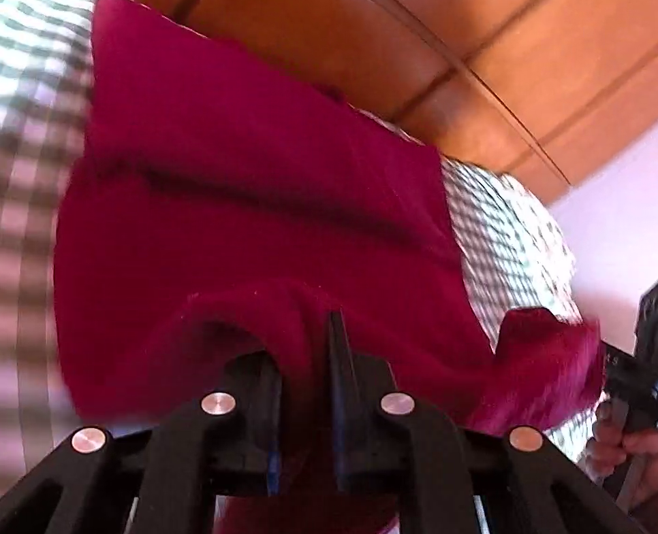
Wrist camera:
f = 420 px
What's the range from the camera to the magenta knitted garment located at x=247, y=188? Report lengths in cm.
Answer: The camera is 26.5 cm from the magenta knitted garment located at x=247, y=188.
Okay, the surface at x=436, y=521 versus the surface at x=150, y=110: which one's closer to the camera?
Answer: The surface at x=436, y=521, I think.
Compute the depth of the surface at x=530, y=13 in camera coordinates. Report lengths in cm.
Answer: Maybe 49.3 cm.
